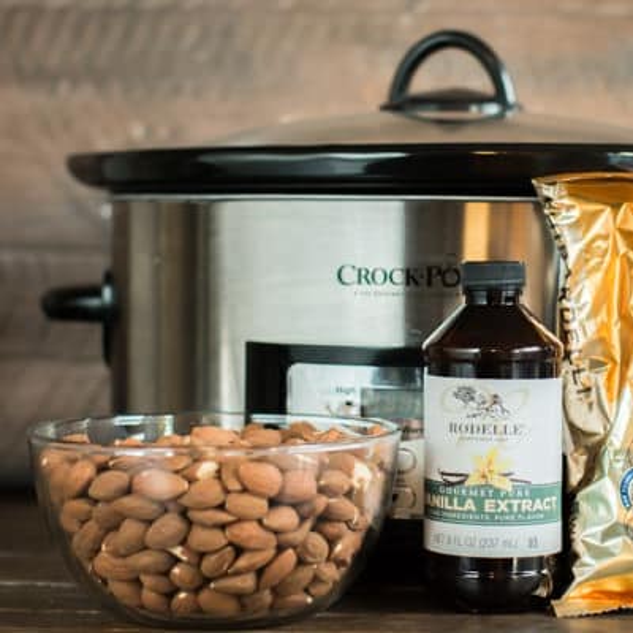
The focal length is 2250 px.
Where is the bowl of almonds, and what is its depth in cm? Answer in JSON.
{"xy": [214, 511], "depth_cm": 87.8}
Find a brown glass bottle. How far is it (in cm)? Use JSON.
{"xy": [496, 356], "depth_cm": 91.8}
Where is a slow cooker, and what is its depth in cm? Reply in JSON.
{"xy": [342, 247], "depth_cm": 98.8}
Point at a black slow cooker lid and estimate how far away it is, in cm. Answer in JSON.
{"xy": [429, 146], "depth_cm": 96.8}
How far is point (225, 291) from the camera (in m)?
1.014
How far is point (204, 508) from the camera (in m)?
0.878
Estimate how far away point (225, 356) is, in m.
1.017
